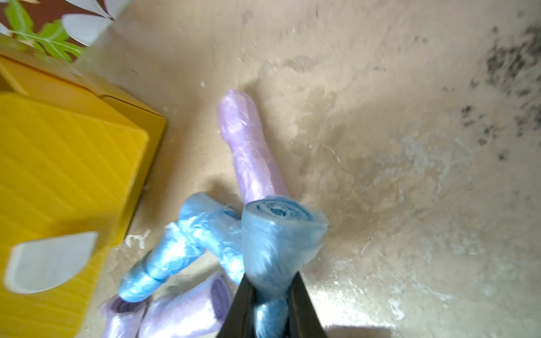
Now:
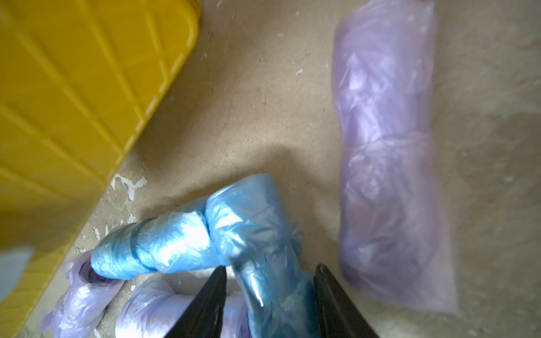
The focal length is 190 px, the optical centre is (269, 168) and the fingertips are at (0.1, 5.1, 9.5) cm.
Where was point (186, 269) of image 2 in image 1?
[177, 268]
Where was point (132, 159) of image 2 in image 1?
[139, 219]
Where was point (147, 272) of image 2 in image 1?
[157, 286]
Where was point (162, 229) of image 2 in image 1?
[159, 244]
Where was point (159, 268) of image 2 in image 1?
[163, 275]
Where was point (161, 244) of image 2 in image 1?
[160, 253]
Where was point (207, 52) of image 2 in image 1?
[173, 139]
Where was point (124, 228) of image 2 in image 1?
[138, 261]
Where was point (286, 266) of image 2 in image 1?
[223, 221]
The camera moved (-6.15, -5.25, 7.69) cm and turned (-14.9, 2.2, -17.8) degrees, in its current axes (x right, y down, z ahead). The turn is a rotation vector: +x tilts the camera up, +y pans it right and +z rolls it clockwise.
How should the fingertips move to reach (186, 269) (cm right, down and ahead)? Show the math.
Same point in image 1: (177, 268)
Lens distortion: small
Corrected for the turn = (177, 268) rotated by (14.9, -2.2, 17.8) degrees = (158, 183)
Shift in y = 183 - 269 = -86 px
Pixels from centre = 183 - 168 = 15 px
Depth = (focal length · move down - pixels from centre · move ahead) / shift = (190 · (-5.25) - 15 · 7.69) / (-86) = (-997.5 - 115.35) / (-86) = -1112.85 / (-86) = 12.9 cm
Right of the camera ≈ -5.6 cm
Down from the camera ≈ 6.4 cm
Offset = (right, down, depth) - fingertips = (-5.6, 6.4, 12.9) - (0.1, 5.1, 9.5) = (-5.7, 1.3, 3.4) cm
Would closing now pinch that exact spot? no
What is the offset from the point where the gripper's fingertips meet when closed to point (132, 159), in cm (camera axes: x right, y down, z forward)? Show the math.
Same point in image 1: (139, 219)
Lens distortion: small, but non-square pixels can throw off triangulation
Depth ≈ 18.1 cm
Right of the camera = (x - centre x) · depth / focal length = (132 - 269) · 18.1 / 190 = -13.1 cm
Down from the camera = (y - centre y) · depth / focal length = (159 - 168) · 18.1 / 190 = -0.9 cm
Offset = (right, down, depth) - fingertips = (-13.1, -0.9, 18.1) - (0.1, 5.1, 9.5) = (-13.2, -6.0, 8.6) cm
Would closing now pinch that exact spot? no
